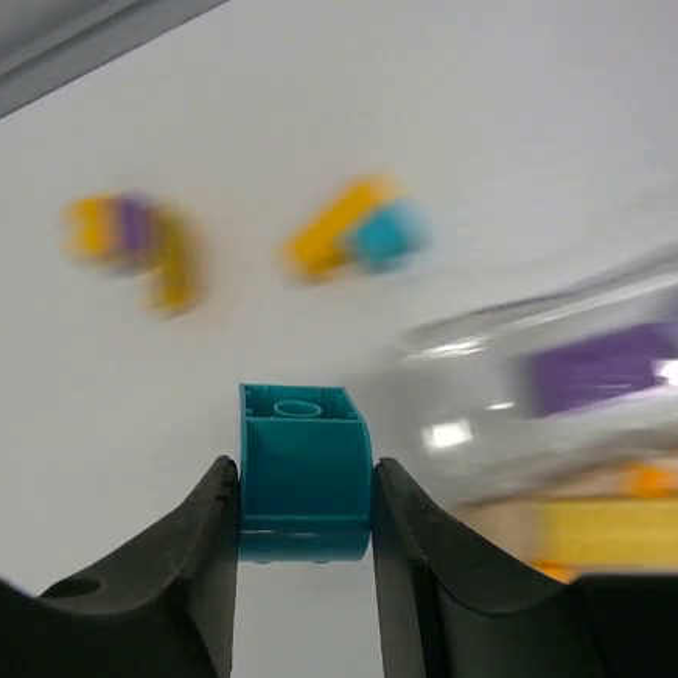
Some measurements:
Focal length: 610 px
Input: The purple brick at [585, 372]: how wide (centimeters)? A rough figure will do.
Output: 3 centimeters
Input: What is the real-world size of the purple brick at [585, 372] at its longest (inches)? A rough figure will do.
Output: 3 inches
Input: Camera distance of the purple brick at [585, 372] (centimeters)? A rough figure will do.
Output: 31 centimeters
